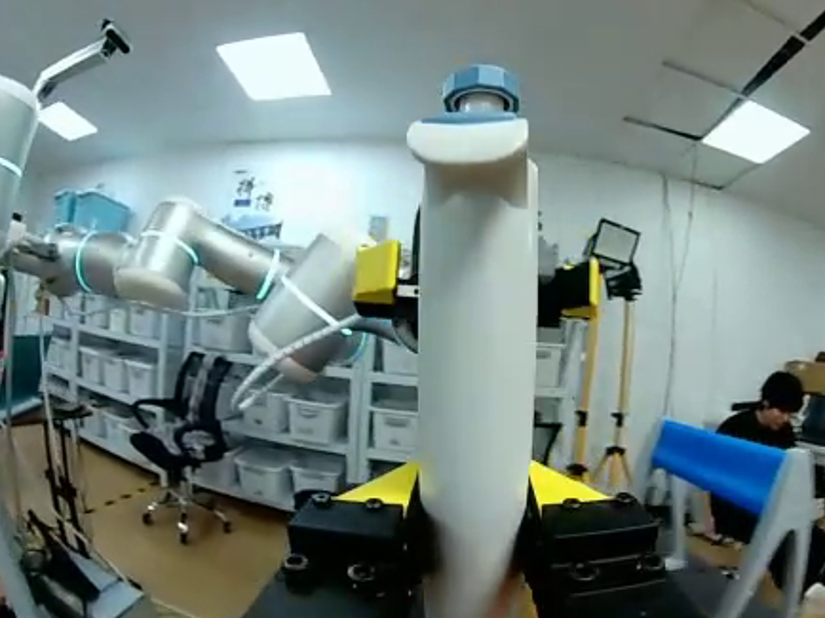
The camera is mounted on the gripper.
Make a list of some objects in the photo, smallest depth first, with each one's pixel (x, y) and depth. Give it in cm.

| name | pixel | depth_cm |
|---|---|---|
| black office chair | [198, 438] | 163.5 |
| white storage bin | [263, 474] | 191.2 |
| white storage bin | [314, 415] | 195.4 |
| white storage bin | [139, 373] | 196.7 |
| white storage bin | [225, 333] | 198.5 |
| white storage bin | [270, 413] | 198.6 |
| white storage bin | [145, 322] | 200.9 |
| white storage bin | [310, 472] | 201.8 |
| white storage bin | [394, 424] | 202.5 |
| white storage bin | [398, 360] | 207.7 |
| white storage bin | [548, 356] | 209.1 |

